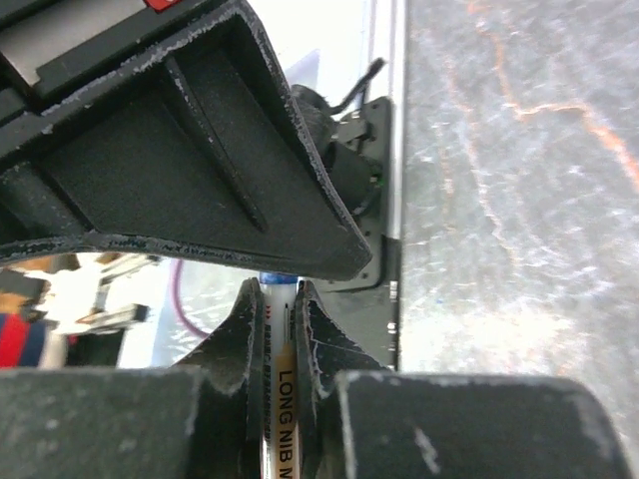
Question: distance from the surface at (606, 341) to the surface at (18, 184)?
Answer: The distance is about 27.9 cm.

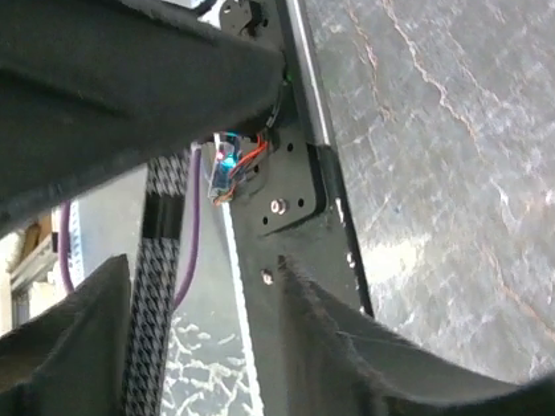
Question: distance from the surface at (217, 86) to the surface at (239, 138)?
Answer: The distance is about 31.4 cm.

